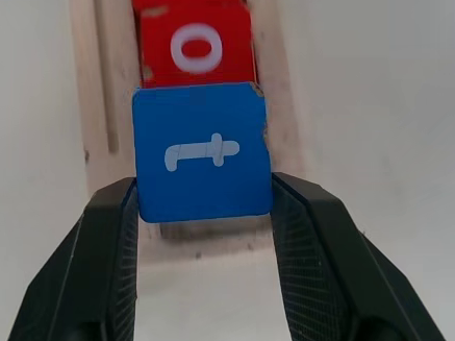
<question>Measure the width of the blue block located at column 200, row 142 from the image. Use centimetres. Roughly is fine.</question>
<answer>Looks like 3 centimeters.</answer>
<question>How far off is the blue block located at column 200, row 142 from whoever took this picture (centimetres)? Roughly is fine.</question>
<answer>9 centimeters, roughly.</answer>
